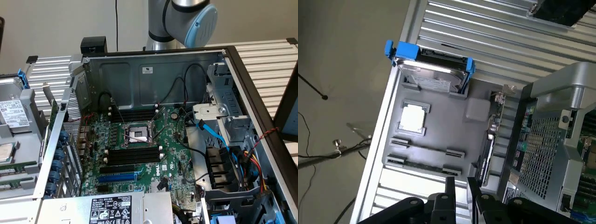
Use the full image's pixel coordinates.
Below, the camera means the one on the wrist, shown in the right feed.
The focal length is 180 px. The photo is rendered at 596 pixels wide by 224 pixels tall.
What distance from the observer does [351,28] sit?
129.3 centimetres

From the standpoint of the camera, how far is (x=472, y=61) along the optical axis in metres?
0.225

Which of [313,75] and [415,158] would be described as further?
[313,75]

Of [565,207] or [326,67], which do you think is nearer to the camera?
[565,207]

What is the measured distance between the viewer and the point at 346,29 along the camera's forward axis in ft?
4.244

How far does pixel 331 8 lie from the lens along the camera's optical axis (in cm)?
130.8

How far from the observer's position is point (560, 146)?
0.232 metres

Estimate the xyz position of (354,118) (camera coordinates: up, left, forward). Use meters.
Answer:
(-0.028, 0.621, 1.236)

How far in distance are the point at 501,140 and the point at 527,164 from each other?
0.082m

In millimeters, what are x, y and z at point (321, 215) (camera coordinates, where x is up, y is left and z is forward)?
(-667, 822, 1191)

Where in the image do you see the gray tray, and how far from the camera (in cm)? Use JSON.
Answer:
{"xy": [438, 116], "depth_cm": 37.6}

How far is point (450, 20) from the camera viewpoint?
399mm

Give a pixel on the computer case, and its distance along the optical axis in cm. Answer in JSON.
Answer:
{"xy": [559, 116], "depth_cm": 25.2}

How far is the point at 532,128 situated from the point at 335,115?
1.289 m

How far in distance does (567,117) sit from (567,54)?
9.28 inches

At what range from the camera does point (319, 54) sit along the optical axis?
127.7cm

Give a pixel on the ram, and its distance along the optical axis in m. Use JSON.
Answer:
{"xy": [489, 140], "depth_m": 0.298}

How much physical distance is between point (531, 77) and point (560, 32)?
0.122 meters

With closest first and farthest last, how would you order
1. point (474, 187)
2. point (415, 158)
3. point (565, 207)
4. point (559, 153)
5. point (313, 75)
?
1. point (474, 187)
2. point (565, 207)
3. point (559, 153)
4. point (415, 158)
5. point (313, 75)

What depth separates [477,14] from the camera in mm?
401
